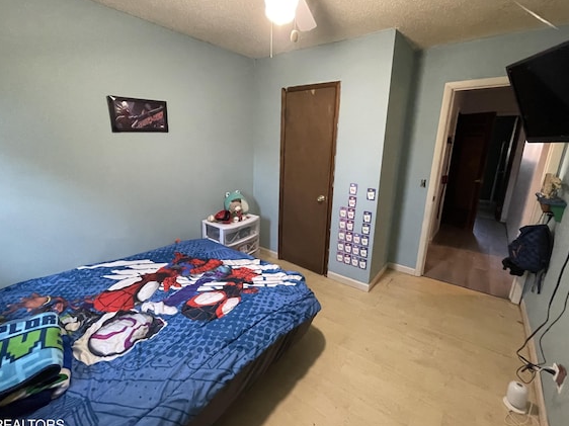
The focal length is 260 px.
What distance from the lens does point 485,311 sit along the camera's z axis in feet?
7.89

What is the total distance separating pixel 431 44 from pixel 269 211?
7.94ft

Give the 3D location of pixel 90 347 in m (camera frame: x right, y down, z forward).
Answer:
(-0.92, 0.64, 1.26)

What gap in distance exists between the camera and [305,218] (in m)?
2.98

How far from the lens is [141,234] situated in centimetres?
241

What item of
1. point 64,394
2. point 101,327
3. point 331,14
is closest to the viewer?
point 64,394

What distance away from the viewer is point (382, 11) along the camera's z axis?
1.82 m

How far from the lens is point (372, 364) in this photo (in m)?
1.82

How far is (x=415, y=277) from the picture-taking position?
117 inches

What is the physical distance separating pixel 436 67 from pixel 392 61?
2.32ft

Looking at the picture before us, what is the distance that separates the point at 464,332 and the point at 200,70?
3312 millimetres

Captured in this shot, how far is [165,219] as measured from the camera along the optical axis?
8.43 ft

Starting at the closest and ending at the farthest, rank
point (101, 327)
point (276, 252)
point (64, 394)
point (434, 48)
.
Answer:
point (64, 394)
point (101, 327)
point (434, 48)
point (276, 252)

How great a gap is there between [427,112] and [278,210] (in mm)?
1927

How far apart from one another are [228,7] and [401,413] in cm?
285

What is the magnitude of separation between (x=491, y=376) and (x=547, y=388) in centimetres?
29

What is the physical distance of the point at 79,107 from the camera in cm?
188

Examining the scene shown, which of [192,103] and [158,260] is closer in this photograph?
[158,260]

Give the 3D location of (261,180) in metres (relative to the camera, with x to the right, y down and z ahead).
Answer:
(-0.29, -0.42, 3.31)

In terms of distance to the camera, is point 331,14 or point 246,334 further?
point 331,14

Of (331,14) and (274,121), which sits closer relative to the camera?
(331,14)

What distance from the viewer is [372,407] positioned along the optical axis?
153 centimetres

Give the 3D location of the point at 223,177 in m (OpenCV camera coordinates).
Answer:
(-0.71, -0.42, 3.00)
